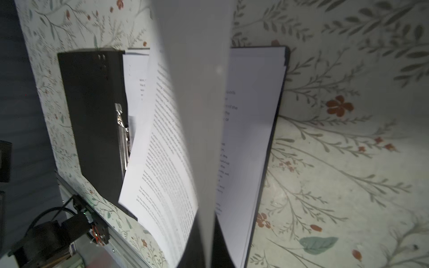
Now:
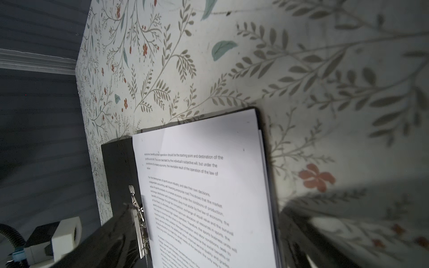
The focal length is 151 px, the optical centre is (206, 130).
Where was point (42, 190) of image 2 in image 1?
out of view
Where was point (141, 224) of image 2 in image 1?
[129, 145]
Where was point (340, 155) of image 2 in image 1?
[366, 91]
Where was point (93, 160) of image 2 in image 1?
[40, 73]
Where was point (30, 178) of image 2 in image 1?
out of view
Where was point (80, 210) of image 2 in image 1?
[21, 131]
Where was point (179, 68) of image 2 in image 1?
out of view
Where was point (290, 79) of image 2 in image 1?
[356, 20]
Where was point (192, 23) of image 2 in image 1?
out of view
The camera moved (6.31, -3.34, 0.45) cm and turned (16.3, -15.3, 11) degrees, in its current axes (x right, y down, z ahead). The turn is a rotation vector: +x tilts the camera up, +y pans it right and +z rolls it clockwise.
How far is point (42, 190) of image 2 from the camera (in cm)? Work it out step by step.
Same point in image 1: out of view, so can't triangulate
Depth ≈ 55.6 cm
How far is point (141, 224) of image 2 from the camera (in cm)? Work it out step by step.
Same point in image 1: (129, 145)
Lens distortion: small, but non-square pixels can throw off triangulation
Depth ≈ 25.5 cm
